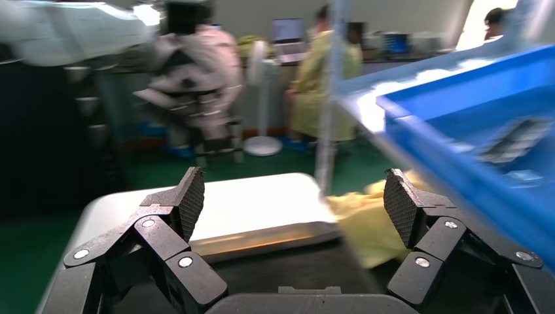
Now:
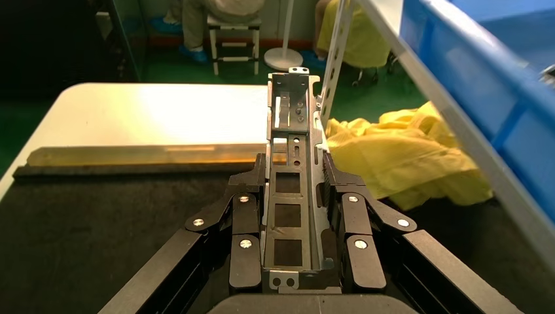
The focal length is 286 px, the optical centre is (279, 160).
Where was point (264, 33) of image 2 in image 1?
[243, 126]
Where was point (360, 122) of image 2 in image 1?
[355, 195]
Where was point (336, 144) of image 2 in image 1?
[343, 216]
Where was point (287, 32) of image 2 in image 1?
[264, 123]
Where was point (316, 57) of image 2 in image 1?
[290, 140]
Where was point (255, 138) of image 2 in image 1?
[273, 222]
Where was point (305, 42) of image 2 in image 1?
[278, 128]
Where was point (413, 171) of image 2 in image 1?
hidden
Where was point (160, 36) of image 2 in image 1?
[146, 139]
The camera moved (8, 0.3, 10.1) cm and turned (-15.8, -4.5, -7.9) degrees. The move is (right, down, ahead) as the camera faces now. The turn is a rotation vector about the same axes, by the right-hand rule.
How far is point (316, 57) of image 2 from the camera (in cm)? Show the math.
In image 1: (290, 140)
Lens distortion: small
Corrected for the turn = (290, 140) rotated by (15.8, 4.5, 7.9) degrees = (323, 60)
Shift in x = 323 - 316 = 7 px, too small to triangulate
Depth ≈ 243.8 cm
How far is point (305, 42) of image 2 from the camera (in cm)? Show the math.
In image 1: (278, 128)
Lens distortion: small
Corrected for the turn = (278, 128) rotated by (15.8, 4.5, 7.9) degrees = (312, 45)
Shift in x = 312 - 305 = 7 px, too small to triangulate
Depth ≈ 253.5 cm
